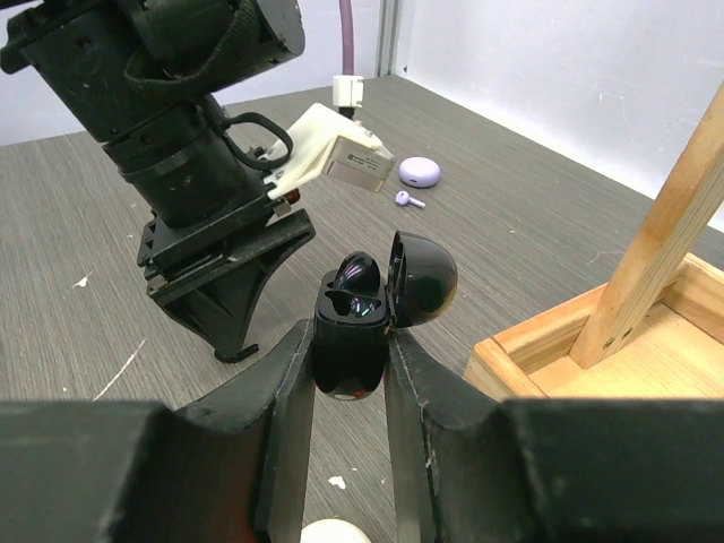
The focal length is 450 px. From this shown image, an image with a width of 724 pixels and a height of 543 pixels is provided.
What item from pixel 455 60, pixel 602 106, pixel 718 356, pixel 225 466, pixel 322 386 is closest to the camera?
pixel 225 466

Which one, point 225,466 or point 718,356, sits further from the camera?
point 718,356

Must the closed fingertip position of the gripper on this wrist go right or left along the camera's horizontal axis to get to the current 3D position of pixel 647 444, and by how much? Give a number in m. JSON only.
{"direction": "right", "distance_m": 0.023}

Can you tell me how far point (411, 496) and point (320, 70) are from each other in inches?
32.91

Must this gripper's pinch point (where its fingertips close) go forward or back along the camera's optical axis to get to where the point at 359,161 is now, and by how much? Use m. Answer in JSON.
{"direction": "forward", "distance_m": 0.098}

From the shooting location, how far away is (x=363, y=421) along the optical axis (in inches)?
11.61

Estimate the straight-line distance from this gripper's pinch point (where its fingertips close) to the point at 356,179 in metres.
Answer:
0.128

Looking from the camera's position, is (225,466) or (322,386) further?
(322,386)

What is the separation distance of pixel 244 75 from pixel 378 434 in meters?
0.223

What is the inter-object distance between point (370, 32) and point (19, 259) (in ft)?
2.268

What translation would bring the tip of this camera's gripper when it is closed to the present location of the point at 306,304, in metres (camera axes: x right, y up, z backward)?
(-0.040, -0.006, -0.223)

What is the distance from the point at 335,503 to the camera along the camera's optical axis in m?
0.254

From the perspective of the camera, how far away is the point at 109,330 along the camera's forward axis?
1.116ft

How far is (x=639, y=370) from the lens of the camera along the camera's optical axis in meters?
0.332

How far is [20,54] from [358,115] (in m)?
0.535

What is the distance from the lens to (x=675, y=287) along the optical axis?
37.2cm

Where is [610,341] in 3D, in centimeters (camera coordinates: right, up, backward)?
(18.3, -4.6, -31.7)

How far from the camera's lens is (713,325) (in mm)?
355

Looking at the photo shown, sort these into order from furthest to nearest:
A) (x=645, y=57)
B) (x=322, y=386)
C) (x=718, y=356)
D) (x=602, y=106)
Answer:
1. (x=602, y=106)
2. (x=645, y=57)
3. (x=718, y=356)
4. (x=322, y=386)

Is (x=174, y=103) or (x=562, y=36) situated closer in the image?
(x=174, y=103)

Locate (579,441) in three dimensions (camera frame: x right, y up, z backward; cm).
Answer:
(1.6, -1.2, -3.2)

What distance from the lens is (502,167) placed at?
57.7cm

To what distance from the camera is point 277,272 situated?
40.2 centimetres

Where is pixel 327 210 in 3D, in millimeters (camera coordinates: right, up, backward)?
(-31, 71, -480)

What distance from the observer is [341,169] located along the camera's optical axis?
0.809 ft

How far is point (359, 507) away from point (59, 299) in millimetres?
292

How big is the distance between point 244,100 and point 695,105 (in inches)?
24.54
